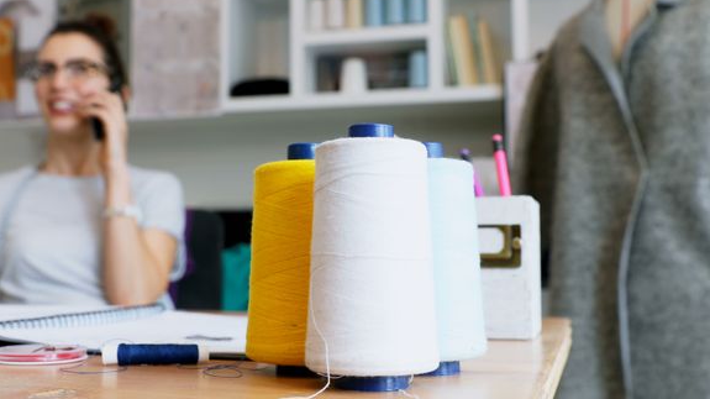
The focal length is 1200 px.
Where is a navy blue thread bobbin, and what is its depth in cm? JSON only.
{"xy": [153, 353], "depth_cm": 83.8}
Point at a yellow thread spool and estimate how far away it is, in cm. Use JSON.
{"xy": [280, 263], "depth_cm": 77.2}
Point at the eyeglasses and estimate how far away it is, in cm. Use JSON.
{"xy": [68, 71], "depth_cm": 186.6}
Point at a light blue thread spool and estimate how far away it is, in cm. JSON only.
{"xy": [456, 261], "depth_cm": 80.0}
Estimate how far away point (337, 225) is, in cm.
72.2
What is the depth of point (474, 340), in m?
0.797
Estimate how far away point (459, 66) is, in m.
2.341
